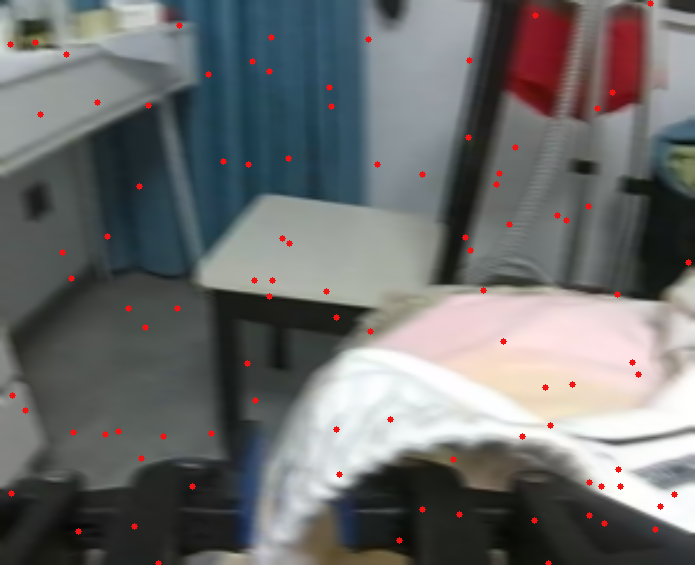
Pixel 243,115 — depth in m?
About 1.75 meters
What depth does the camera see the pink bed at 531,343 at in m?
About 0.42 meters
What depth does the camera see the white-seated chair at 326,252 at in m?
About 1.16 meters
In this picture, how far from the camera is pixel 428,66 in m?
About 1.66 meters
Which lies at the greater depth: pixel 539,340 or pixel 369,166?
Pixel 369,166
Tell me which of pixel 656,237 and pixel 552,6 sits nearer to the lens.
Pixel 552,6
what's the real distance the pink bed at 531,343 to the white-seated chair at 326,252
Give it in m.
About 0.76 meters
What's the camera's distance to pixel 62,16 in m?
About 1.36 meters
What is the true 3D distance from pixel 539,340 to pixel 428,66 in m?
About 1.41 meters
